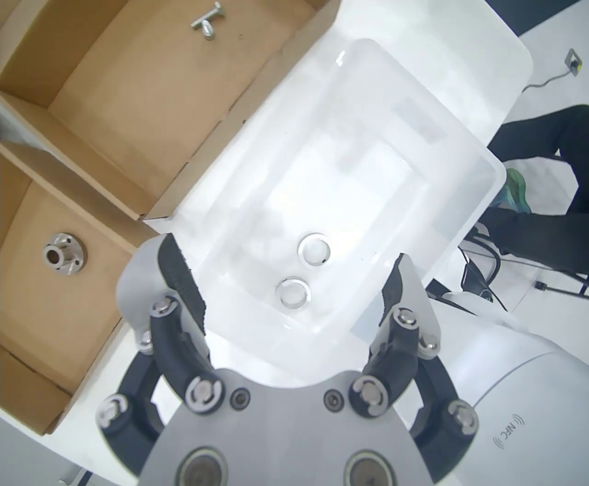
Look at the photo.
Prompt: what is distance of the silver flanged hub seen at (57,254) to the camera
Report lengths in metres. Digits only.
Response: 0.264

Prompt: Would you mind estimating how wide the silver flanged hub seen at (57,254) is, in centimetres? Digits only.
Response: 5.4

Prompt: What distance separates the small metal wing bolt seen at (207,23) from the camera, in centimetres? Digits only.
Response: 22.9

